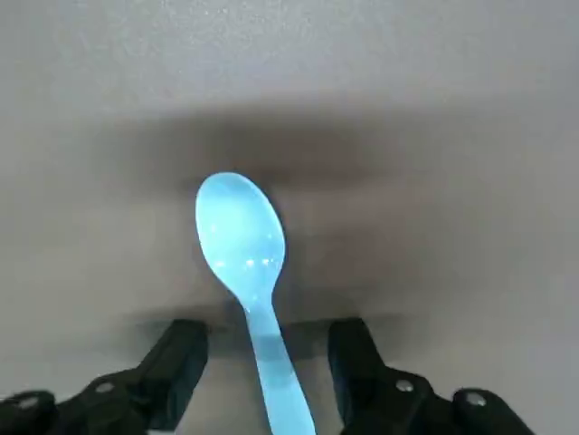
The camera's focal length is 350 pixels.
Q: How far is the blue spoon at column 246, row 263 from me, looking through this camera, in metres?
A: 0.132
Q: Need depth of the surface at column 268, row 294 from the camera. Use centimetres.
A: 13.7
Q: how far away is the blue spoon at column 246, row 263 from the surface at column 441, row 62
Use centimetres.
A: 9.7
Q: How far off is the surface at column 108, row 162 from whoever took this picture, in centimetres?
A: 12.6
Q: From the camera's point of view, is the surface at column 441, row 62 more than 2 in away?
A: Yes
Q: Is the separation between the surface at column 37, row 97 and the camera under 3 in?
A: No
